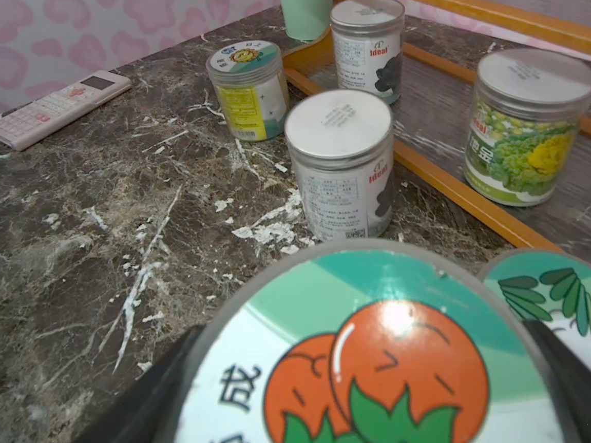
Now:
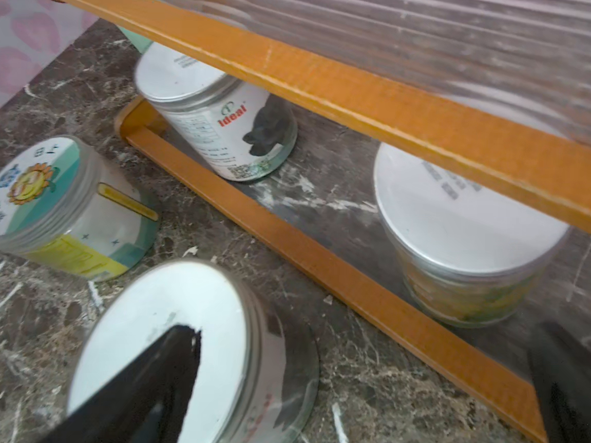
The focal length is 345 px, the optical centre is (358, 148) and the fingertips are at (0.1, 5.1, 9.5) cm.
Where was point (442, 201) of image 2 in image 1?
[517, 78]
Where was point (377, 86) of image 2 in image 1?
[500, 6]
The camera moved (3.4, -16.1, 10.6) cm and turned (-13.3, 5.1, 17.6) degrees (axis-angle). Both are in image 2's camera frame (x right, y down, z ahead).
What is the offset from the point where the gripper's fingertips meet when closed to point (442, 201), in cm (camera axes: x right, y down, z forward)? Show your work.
In image 1: (517, 78)
Lens distortion: small
Corrected for the turn = (517, 78) rotated by (13.3, -5.1, -17.6) degrees = (452, -50)
Parallax in y = -50 − 201 = -251 px
Pixels from centre = -50 − 148 = -198 px
Depth = (focal length × move down − pixels from centre × move ahead) ÷ parallax = (345 × (-16.1) − (-198) × 10.6) ÷ (-251) = (-5554.5 − (-2098.8)) ÷ (-251) = -3455.7 ÷ (-251) = 13.8 cm
Right of the camera ≈ 3.4 cm
Down from the camera ≈ 1.9 cm
From the fingertips = (right, down, depth) − fingertips = (3.4, 1.9, 13.8) − (0.1, 5.1, 9.5) = (3.3, -3.2, 4.3) cm
Is that point where the fingertips would close? no
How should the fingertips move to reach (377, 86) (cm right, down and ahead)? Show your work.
In image 1: (500, 6)
Lens distortion: small
Corrected for the turn = (500, 6) rotated by (13.3, -5.1, -17.6) degrees = (416, -131)
Parallax in y = -131 − 86 = -217 px
Pixels from centre = -131 − 148 = -279 px
Depth = (focal length × move down − pixels from centre × move ahead) ÷ parallax = (345 × (-16.1) − (-279) × 10.6) ÷ (-217) = (-5554.5 − (-2957.4)) ÷ (-217) = -2597.1 ÷ (-217) = 12.0 cm
Right of the camera = (x − centre x) × depth ÷ focal length = (377 − 358) × 12.0 ÷ 345 = 0.7 cm
Down from the camera = (y − centre y) × depth ÷ focal length = (86 − 148) × 12.0 ÷ 345 = -2.2 cm
From the fingertips = (right, down, depth) − fingertips = (0.7, -2.2, 12.0) − (0.1, 5.1, 9.5) = (0.6, -7.3, 2.5) cm
Is that point where the fingertips would close? no
